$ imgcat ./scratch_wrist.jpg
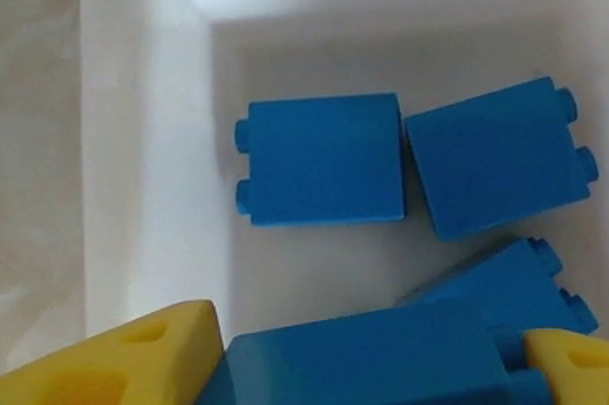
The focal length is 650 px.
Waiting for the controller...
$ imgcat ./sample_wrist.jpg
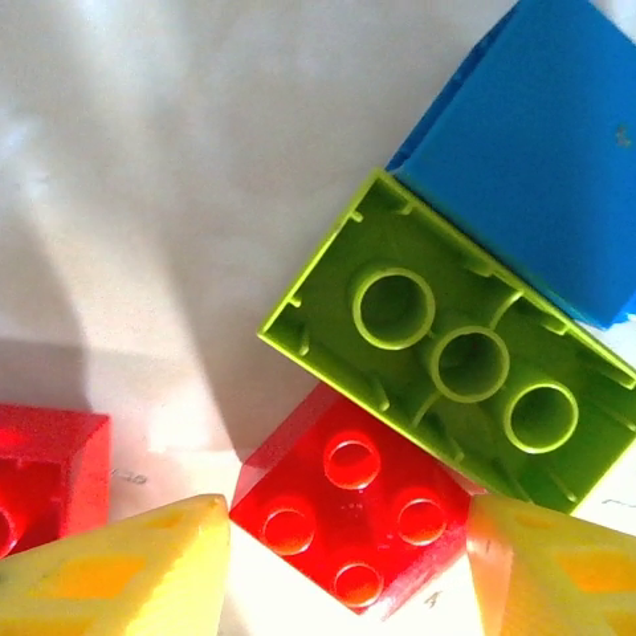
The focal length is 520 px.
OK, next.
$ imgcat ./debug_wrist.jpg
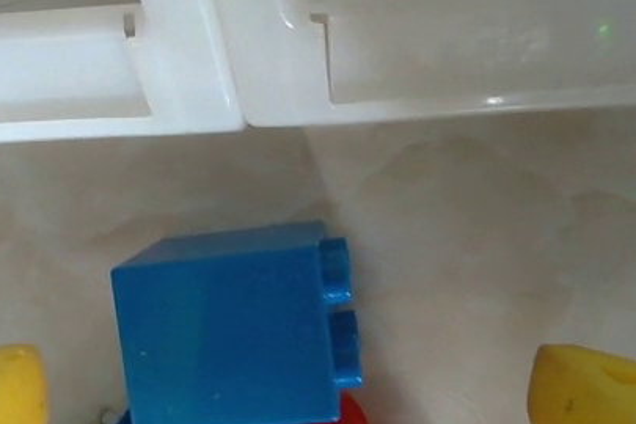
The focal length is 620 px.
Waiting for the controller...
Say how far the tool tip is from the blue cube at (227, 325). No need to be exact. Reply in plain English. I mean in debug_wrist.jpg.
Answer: The Euclidean distance from the gripper fingertips to the blue cube at (227, 325) is 2 cm.
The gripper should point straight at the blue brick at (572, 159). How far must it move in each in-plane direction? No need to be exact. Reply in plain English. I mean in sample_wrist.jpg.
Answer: The end effector points straight at the blue brick at (572, 159) after shifting 3 cm right and 6 cm up.
